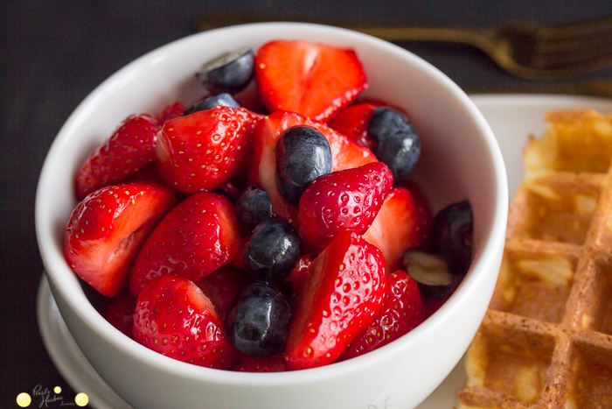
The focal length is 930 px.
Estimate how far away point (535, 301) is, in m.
0.27
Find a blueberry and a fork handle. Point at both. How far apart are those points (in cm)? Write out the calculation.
Blueberry: at (301, 160), depth: about 21.4 cm
Fork handle: at (425, 35), depth: about 36.5 cm
Offset across the image: about 7.4 cm
Depth offset = 36.5 - 21.4 = 15.1 cm
Straight-line distance = sqrt(offset across the image^2 + depth offset^2) = sqrt(7.4^2 + 15.1^2) = 16.8 cm
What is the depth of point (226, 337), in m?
0.21
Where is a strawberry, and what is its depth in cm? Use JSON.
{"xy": [336, 300], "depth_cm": 19.9}
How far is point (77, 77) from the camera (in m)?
0.36
